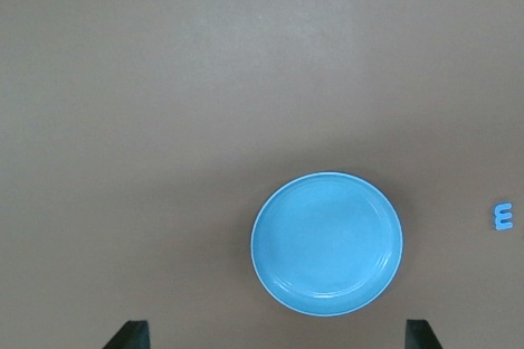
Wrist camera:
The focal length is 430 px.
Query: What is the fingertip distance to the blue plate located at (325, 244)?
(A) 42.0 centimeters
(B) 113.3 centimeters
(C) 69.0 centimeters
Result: (A) 42.0 centimeters
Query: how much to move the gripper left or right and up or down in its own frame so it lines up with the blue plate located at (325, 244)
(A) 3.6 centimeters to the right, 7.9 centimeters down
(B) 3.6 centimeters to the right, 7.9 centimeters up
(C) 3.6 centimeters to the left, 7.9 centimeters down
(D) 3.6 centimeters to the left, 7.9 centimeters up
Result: (A) 3.6 centimeters to the right, 7.9 centimeters down
